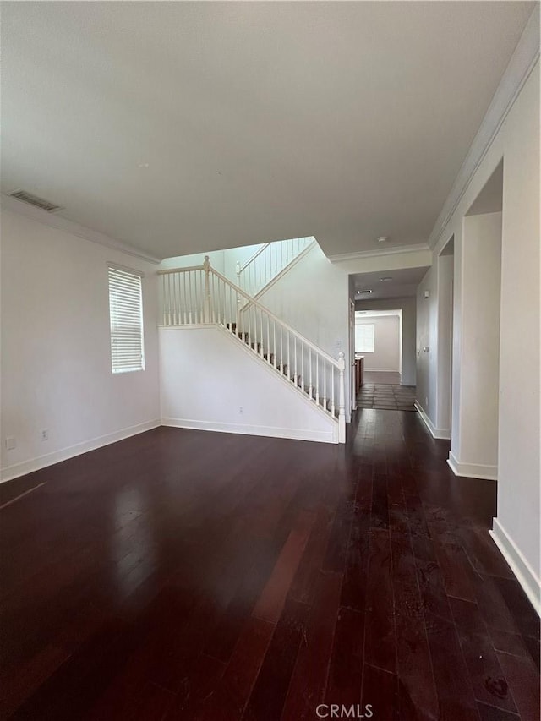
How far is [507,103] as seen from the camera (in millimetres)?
1688

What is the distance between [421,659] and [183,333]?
4481mm

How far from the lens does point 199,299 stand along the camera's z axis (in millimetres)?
4910

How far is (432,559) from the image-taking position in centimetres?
174

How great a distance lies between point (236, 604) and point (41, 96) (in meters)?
3.00

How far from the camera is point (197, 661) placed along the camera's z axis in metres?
1.19

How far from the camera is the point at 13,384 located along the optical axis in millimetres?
2955

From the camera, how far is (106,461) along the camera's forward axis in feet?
11.1

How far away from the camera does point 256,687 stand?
1083mm

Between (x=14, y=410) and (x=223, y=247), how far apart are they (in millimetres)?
3218

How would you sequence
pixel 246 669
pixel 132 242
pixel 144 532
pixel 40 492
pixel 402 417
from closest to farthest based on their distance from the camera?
pixel 246 669 → pixel 144 532 → pixel 40 492 → pixel 132 242 → pixel 402 417

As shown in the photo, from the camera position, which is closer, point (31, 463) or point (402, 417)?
point (31, 463)

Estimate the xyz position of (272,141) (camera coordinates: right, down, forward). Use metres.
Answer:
(0.02, -1.57, 2.11)

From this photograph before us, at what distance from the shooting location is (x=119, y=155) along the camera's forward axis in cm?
226

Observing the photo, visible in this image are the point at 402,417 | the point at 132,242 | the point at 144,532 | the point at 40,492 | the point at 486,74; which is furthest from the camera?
the point at 402,417

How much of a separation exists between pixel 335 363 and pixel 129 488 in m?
2.78

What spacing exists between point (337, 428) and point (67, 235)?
4113 millimetres

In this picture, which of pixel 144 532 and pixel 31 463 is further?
pixel 31 463

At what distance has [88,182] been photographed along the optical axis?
2.62m

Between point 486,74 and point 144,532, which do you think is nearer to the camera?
point 486,74

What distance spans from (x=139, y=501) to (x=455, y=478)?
2871mm

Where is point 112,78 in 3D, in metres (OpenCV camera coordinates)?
(-0.86, -1.54, 1.60)

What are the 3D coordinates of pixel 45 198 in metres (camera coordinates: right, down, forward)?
(-2.21, -1.59, 2.88)
